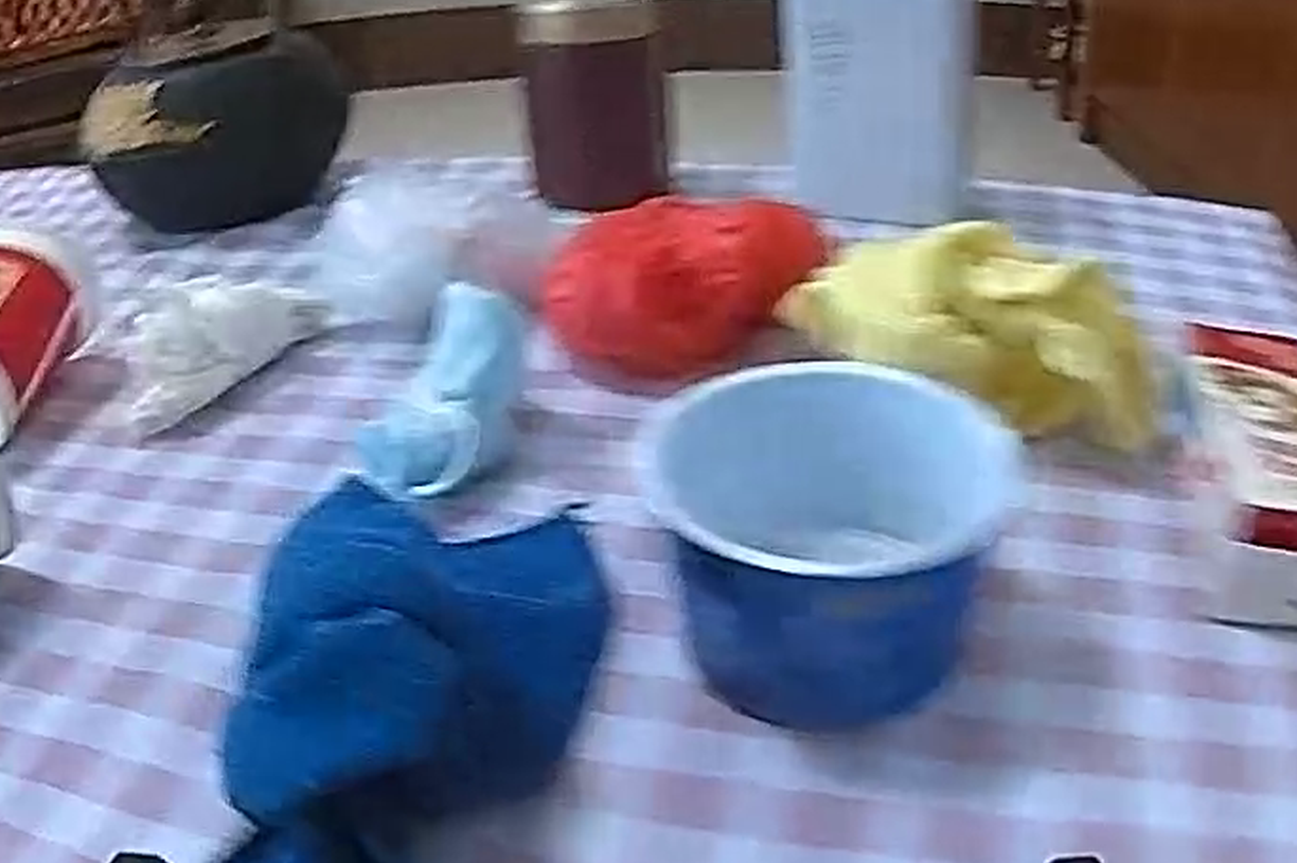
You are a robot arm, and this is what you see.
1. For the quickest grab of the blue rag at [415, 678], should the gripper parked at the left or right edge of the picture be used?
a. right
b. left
b
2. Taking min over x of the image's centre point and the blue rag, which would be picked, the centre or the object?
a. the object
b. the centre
a
